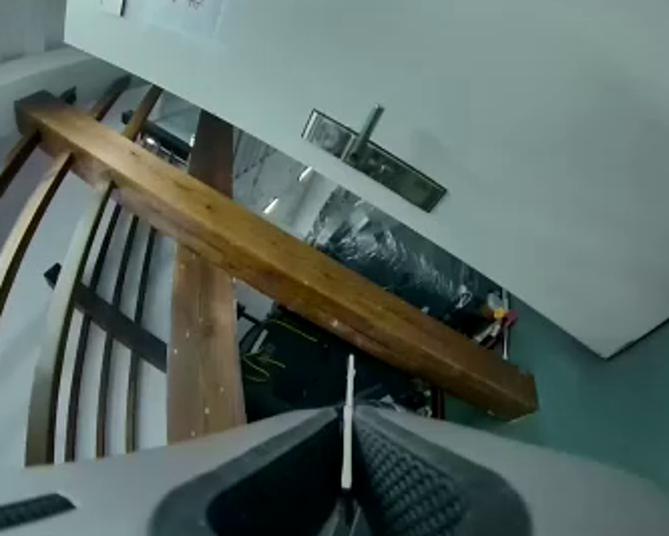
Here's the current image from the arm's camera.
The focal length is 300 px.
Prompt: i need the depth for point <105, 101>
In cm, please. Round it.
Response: 110 centimeters

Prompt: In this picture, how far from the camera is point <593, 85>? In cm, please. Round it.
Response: 41 centimeters

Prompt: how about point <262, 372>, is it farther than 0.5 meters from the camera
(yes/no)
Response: yes

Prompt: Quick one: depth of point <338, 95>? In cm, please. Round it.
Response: 58 centimeters

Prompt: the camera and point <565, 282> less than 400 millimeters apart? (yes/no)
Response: no

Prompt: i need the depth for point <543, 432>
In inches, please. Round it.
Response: 36 inches

